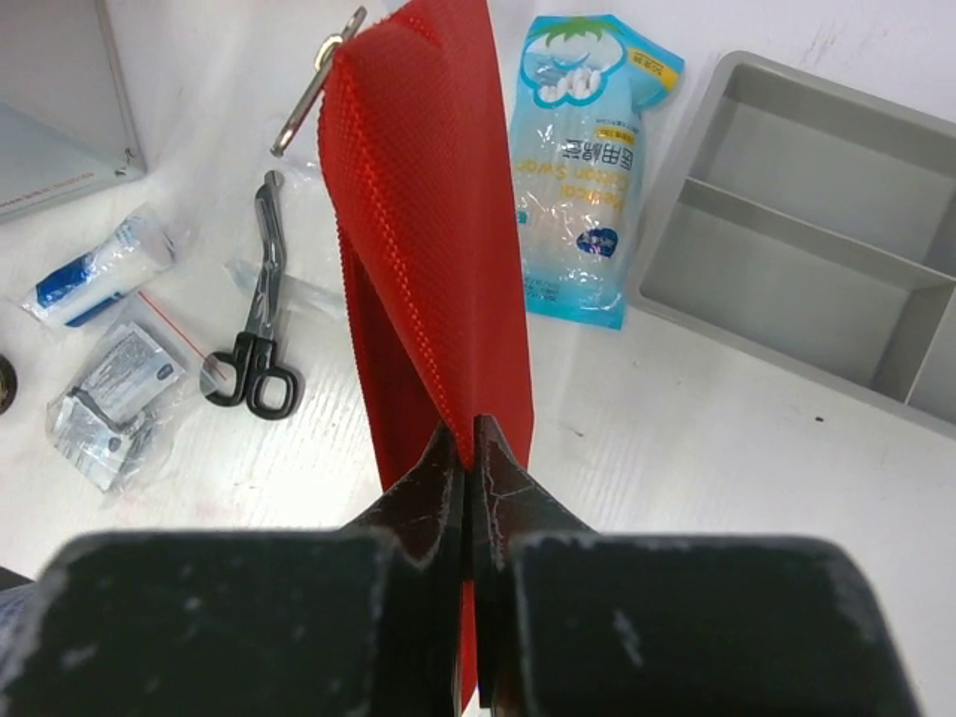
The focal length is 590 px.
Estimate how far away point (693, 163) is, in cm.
32.7
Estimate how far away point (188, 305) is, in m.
0.361
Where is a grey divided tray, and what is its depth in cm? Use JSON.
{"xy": [807, 241], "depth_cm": 31.0}
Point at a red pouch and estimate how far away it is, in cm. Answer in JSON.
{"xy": [426, 224], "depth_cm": 10.3}
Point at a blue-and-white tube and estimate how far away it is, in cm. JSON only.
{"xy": [97, 268], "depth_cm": 33.5}
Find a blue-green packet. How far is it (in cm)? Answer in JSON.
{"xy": [590, 166], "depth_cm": 31.9}
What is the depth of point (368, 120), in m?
0.091
